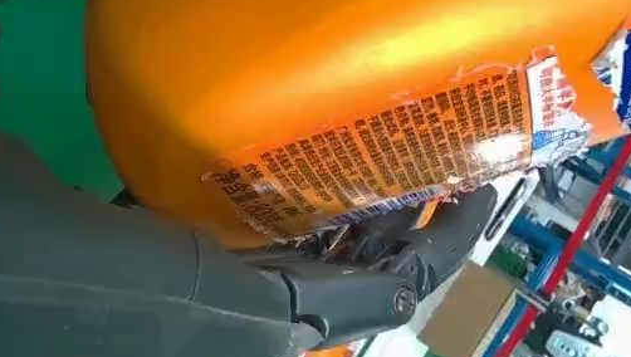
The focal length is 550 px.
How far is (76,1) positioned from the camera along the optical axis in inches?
9.94

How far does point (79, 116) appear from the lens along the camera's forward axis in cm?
28.6

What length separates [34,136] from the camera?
0.274m

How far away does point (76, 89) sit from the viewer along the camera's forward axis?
0.908 ft
